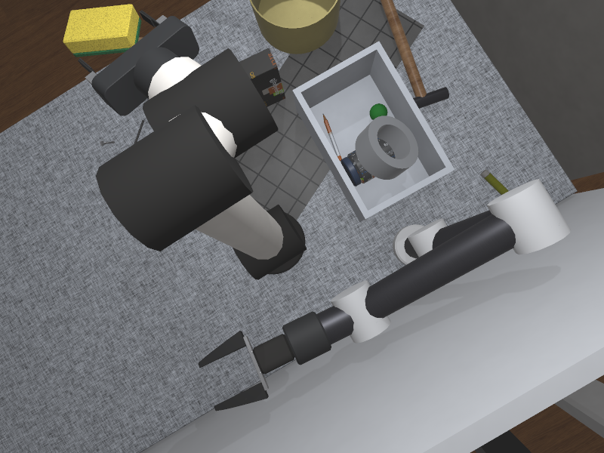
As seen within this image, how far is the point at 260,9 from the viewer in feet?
3.001

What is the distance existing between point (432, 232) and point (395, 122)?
0.779ft

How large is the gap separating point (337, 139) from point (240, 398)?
1.905 ft

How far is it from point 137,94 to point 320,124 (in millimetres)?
470

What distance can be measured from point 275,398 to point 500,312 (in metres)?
0.432

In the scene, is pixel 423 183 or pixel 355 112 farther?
pixel 355 112

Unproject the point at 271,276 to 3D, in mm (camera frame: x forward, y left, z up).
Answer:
(892, 71, -116)

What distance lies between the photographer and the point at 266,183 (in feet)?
2.956

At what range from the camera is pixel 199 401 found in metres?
0.889

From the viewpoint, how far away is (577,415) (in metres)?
1.320

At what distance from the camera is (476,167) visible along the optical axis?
87.6cm

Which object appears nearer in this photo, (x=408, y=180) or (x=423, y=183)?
(x=423, y=183)

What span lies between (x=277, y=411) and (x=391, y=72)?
26.44 inches

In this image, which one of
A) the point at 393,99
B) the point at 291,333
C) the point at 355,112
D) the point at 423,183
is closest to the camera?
the point at 291,333

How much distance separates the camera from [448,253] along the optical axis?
55.3cm

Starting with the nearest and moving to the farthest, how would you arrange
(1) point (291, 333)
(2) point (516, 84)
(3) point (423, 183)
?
(1) point (291, 333) < (3) point (423, 183) < (2) point (516, 84)

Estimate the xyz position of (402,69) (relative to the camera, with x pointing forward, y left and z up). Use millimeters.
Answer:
(895, -231, 364)

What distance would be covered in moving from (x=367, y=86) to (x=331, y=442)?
28.98 inches

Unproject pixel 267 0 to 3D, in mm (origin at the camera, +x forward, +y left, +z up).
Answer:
(915, 81, 535)

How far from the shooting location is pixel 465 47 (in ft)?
2.915

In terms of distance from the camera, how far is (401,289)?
0.585 m

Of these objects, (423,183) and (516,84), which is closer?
(423,183)

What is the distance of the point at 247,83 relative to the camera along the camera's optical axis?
0.418m
